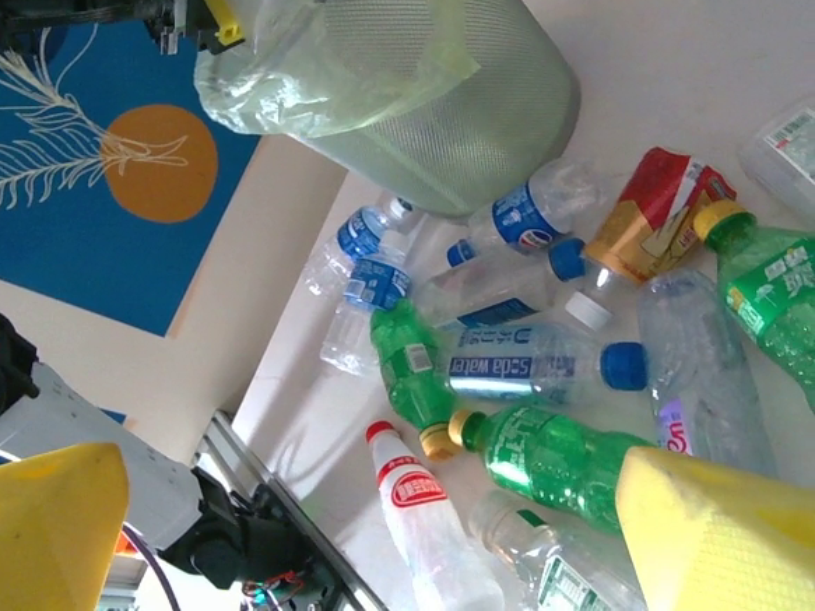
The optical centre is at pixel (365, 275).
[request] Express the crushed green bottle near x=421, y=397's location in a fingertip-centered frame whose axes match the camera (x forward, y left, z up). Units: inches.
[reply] [14.8, -1.8, -2.8]
